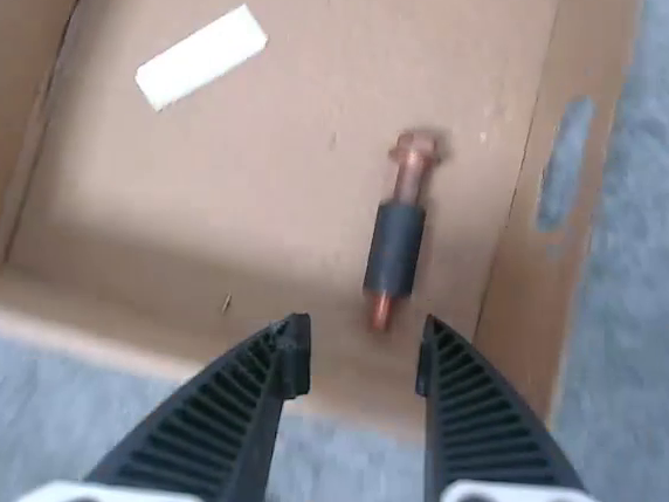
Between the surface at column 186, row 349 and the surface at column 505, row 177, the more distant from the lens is the surface at column 505, row 177.
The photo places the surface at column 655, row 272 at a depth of 20.4 centimeters.
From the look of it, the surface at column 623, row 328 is 20.3 centimeters from the camera.
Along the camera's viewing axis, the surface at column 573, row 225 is 15.1 centimeters out.
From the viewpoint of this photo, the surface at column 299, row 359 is 11.7 centimeters away.
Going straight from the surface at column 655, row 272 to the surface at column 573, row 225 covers 8.0 centimeters.
